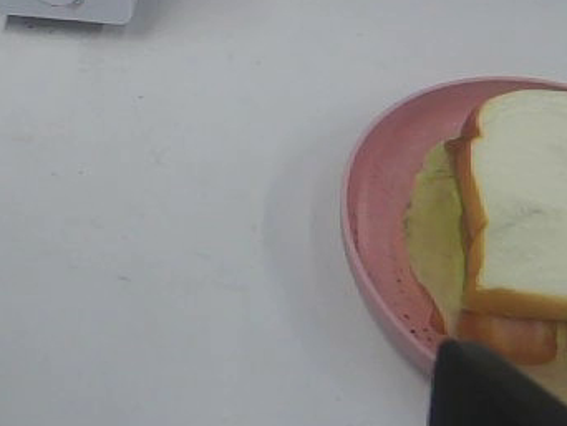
Prompt: Please identify which of the surface at x=143, y=14 and the surface at x=546, y=105 is nearest the camera.
Response: The surface at x=546, y=105

Prompt: Please identify which of the surface at x=256, y=340 and the surface at x=181, y=138 is nearest the camera.
Response: The surface at x=256, y=340

Prompt: Please identify which of the surface at x=314, y=406 and the surface at x=294, y=135 is nearest the camera.
Response: The surface at x=314, y=406

Prompt: Depth to the surface at x=358, y=350, please. A rough figure will do.
Response: Around 41 centimeters

Prompt: Q: distance between the surface at x=181, y=138 and the surface at x=314, y=406? A rough figure will do.
Response: Around 18 centimeters

Prompt: What's the 3D distance the surface at x=143, y=14 to the surface at x=546, y=105? A rough figure will do.
Response: Around 26 centimeters

